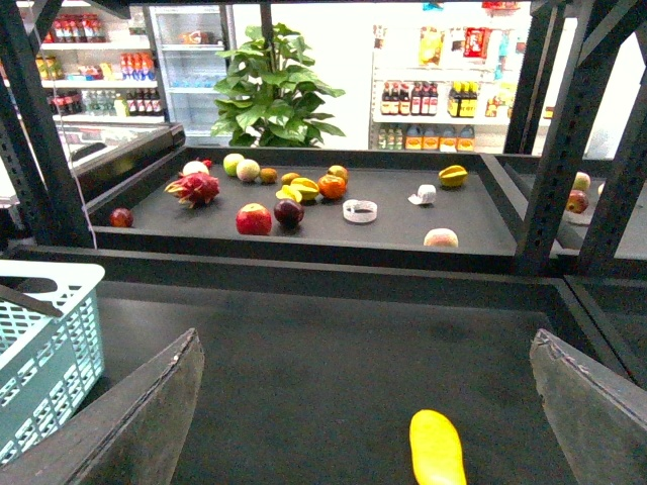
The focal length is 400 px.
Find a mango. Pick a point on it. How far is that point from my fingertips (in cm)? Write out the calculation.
Where the fingertips would meet: pixel (355, 337), depth ≈ 10.0 cm
Mango: pixel (437, 447), depth ≈ 50.7 cm
Ahead = object depth - fingertip depth = 50.7 - 10.0 = 40.7 cm
Right of the fingertips ≈ 13.6 cm
Down from the fingertips ≈ 23.1 cm
Straight-line distance = √(ahead² + right² + down²) = √(40.7² + 13.6² + 23.1²) = 48.7 cm
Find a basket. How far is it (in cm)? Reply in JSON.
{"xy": [45, 348], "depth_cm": 50.3}
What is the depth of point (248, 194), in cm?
134.8
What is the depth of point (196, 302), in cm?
84.1
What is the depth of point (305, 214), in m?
1.205
